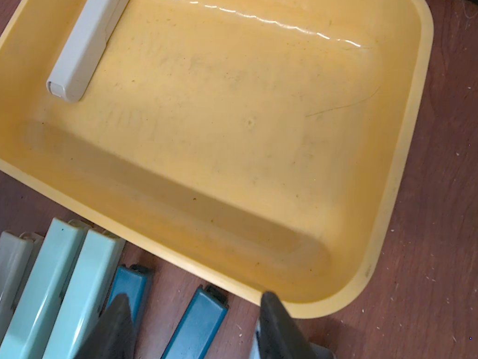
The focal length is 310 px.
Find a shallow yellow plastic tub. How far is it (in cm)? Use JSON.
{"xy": [229, 146], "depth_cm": 29.5}
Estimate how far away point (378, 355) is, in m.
0.23
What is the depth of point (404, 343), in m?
0.23
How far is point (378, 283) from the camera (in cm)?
24.5
